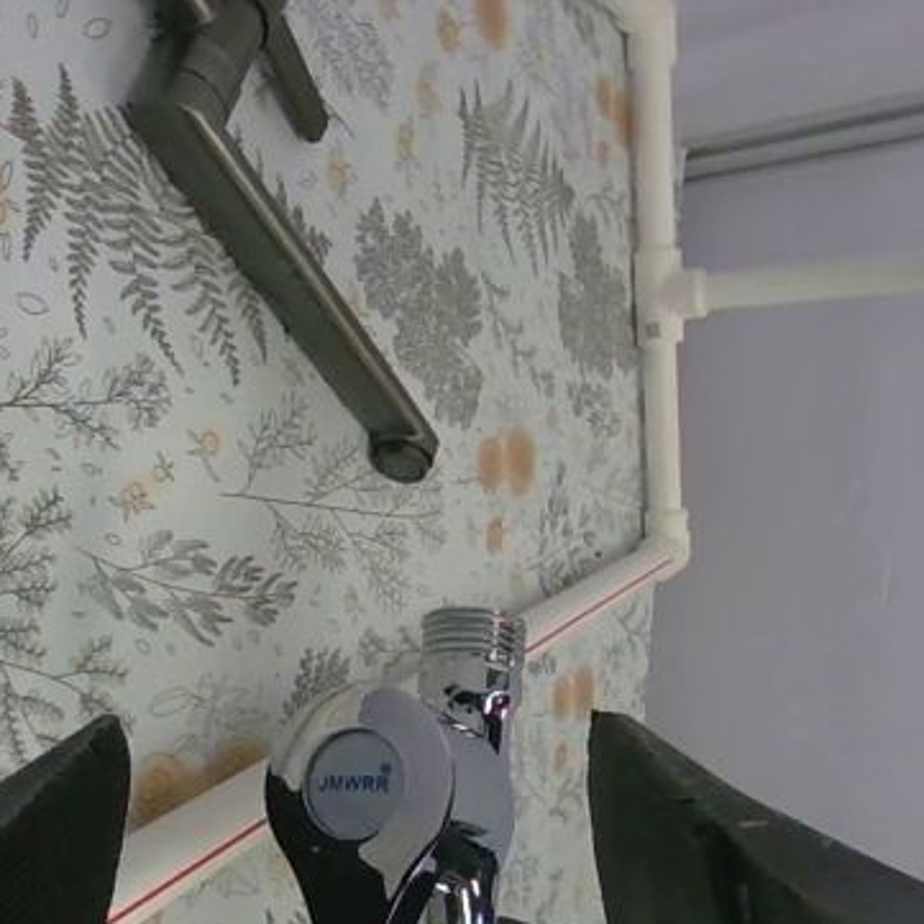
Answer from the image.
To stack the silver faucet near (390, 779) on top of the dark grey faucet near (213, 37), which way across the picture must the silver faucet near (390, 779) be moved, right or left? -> left
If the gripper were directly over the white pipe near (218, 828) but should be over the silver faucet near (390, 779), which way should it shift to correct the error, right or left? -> right
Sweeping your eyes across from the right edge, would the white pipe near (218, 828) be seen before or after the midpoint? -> after
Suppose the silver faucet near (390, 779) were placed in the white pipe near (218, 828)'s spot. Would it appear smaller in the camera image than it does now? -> yes
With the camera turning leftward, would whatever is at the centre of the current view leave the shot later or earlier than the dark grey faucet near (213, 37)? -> earlier
